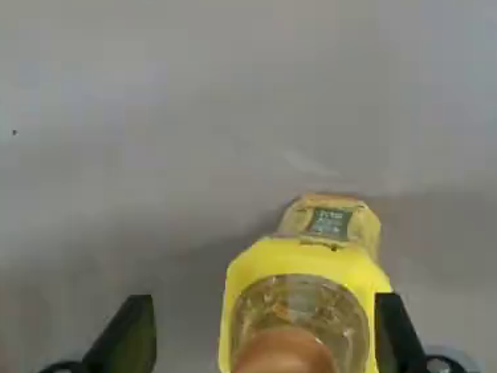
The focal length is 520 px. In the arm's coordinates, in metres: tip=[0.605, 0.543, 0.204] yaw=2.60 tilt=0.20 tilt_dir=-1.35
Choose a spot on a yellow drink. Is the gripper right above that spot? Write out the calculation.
Yellow drink: at (301, 316)
Spot straight below the gripper: (270, 302)
Offset right in the image ≈ 0.010 m
Offset up in the image ≈ -0.003 m
Image right, in the arm's axes = (cos(yaw), sin(yaw)) = (cos(2.60), sin(2.60)) = (-0.857, 0.516)
Image up, in the arm's axes = (-sin(yaw), cos(yaw)) = (-0.516, -0.857)
Move = offset right × image right + offset up × image up = 0.010 × (-0.857, 0.516) + (-0.003) × (-0.516, -0.857) = (-0.007, 0.008) m
Goal = tip + move = (0.605, 0.543) + (-0.007, 0.008) = (0.598, 0.551) m
Distance to move = √((-0.007)² + 0.008²) = 0.011 m
Lined up (within 0.02 m)? 0.011 < 0.02, so yes
